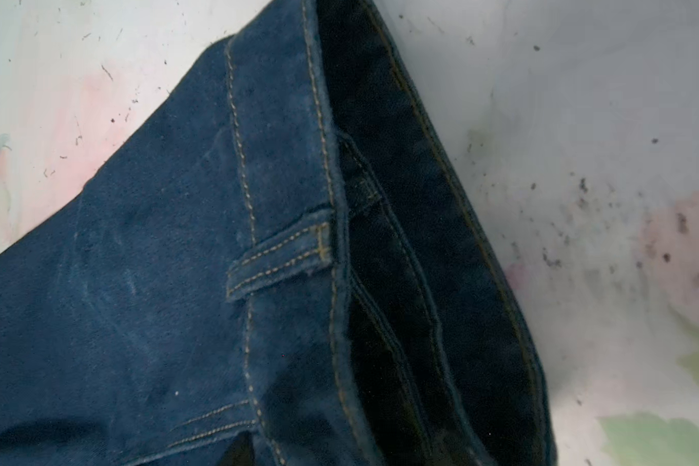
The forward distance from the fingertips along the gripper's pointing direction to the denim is 1.0 in.
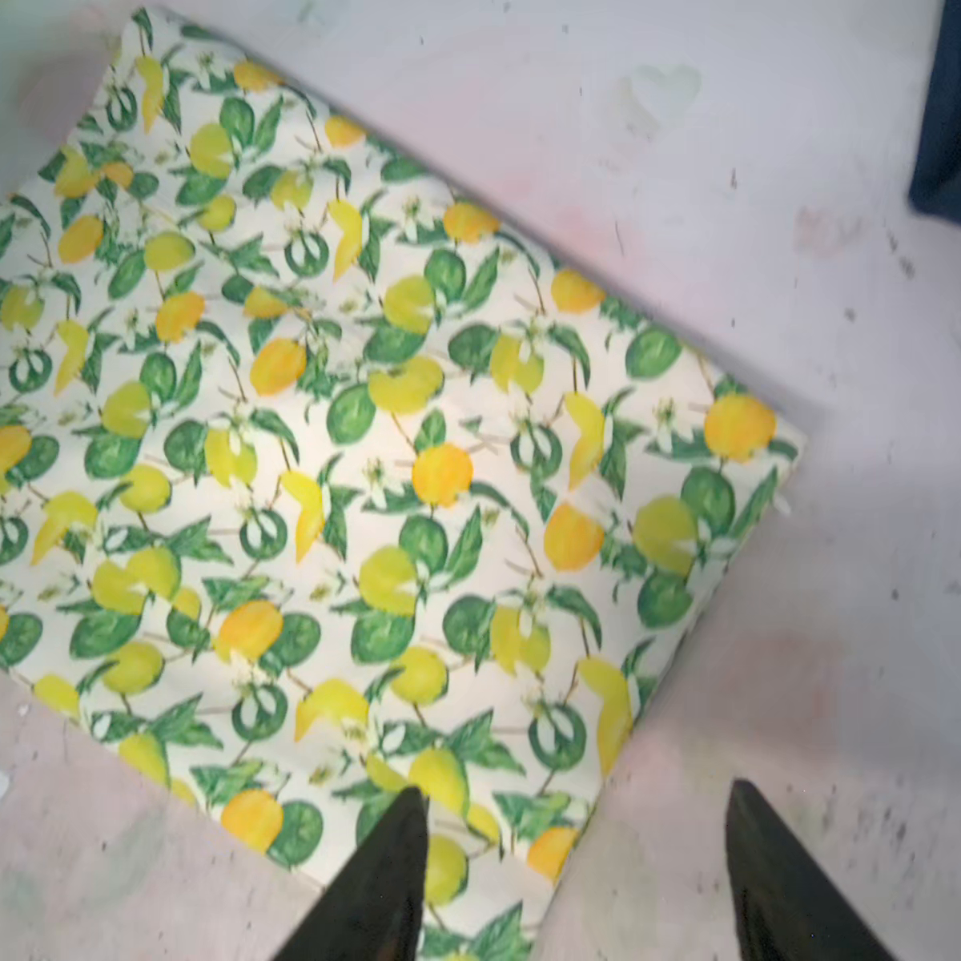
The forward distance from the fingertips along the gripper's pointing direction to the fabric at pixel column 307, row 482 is 4.8 in.
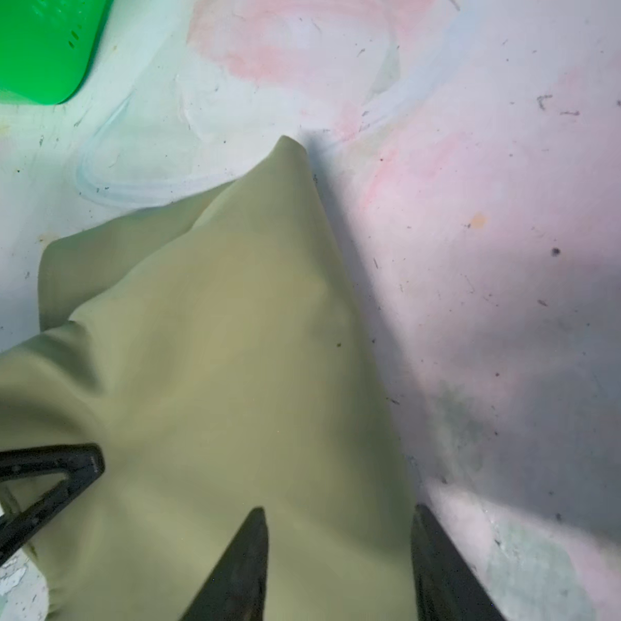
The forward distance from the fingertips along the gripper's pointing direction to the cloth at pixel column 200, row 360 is 3.3 in.
